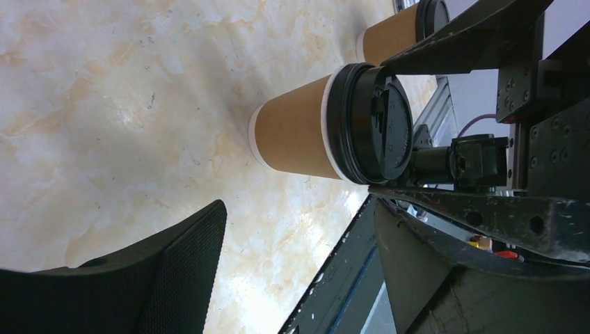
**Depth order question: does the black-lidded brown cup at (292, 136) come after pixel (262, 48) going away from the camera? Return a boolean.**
false

